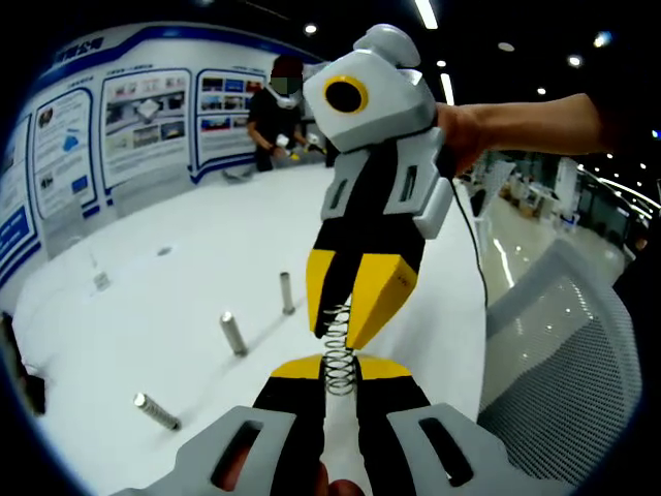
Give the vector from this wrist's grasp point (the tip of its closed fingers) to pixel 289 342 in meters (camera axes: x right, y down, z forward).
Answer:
(-0.053, 0.041, 0.111)

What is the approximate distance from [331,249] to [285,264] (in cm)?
25.7

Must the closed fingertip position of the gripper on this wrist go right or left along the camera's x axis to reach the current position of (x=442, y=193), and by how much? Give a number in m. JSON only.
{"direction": "right", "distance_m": 0.051}

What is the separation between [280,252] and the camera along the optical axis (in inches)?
15.62

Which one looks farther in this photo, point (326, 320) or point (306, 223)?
point (306, 223)

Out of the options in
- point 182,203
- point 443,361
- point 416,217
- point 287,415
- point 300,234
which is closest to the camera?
point 287,415

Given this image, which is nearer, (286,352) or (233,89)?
(286,352)

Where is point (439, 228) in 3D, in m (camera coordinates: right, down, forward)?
(0.054, -0.013, 0.103)

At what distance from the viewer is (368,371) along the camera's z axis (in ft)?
0.28

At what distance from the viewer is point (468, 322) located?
0.25 meters

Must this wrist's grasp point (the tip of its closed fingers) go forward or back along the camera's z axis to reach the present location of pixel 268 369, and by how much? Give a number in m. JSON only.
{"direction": "forward", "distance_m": 0.077}

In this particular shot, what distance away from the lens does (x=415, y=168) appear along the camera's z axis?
0.11 metres

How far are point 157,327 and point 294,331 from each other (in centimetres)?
19.4

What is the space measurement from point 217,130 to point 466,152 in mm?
2442

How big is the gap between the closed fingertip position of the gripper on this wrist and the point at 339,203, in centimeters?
9.2

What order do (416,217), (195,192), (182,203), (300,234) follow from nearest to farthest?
(416,217)
(300,234)
(182,203)
(195,192)

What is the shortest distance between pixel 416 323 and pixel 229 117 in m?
2.56

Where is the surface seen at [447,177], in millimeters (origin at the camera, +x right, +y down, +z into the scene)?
(65, -44, 109)

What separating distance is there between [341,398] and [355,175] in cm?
18.7

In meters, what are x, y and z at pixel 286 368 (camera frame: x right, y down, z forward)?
(-0.020, 0.049, 0.083)

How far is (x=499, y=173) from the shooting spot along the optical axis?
0.89m

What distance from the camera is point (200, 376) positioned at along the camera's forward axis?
17.0 centimetres

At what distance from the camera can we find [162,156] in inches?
55.25

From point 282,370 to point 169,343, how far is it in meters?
0.22

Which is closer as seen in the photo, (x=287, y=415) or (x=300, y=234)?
(x=287, y=415)

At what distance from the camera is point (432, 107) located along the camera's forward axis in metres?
0.11

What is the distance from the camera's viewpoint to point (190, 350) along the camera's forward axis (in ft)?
0.64
